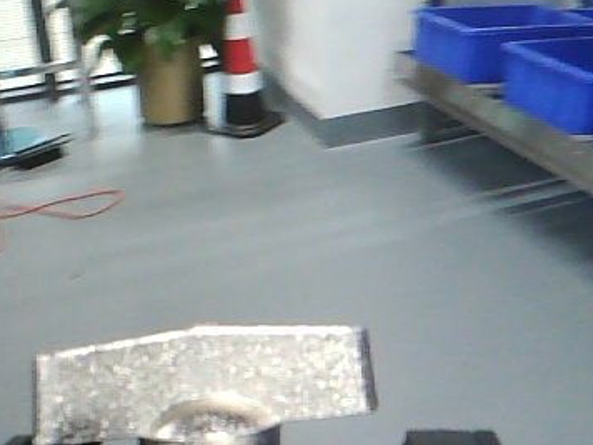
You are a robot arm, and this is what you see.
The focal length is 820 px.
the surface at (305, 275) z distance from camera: 221 centimetres
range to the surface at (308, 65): 302 centimetres
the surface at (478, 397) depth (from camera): 174 centimetres
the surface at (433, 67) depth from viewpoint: 261 centimetres
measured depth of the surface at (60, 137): 317 centimetres
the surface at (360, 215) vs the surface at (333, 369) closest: the surface at (333, 369)
